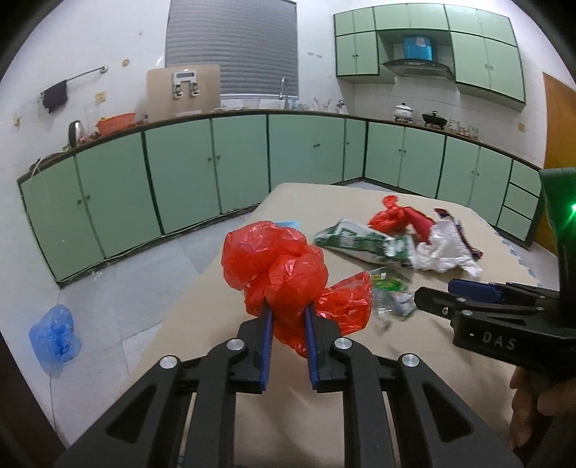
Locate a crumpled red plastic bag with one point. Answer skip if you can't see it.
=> 281,266
